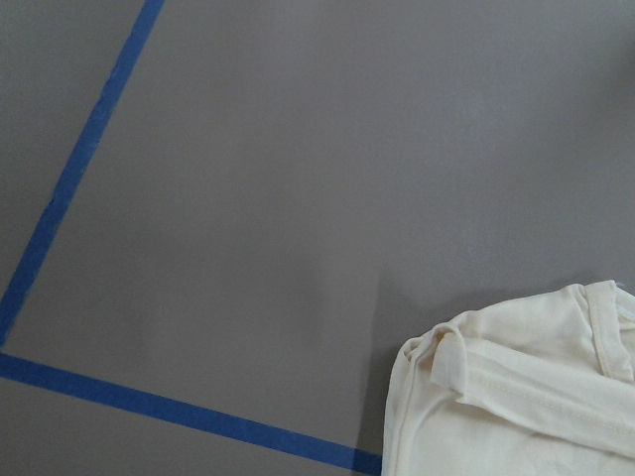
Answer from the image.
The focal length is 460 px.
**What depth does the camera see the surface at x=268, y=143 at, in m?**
around 0.265 meters

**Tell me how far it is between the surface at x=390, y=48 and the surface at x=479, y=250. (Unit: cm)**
around 14.2 centimeters

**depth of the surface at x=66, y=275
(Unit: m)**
around 0.225 meters

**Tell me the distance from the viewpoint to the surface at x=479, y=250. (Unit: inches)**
around 10.8 inches

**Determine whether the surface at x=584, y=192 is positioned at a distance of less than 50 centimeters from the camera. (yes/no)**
yes

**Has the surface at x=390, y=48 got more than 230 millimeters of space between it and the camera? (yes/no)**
yes

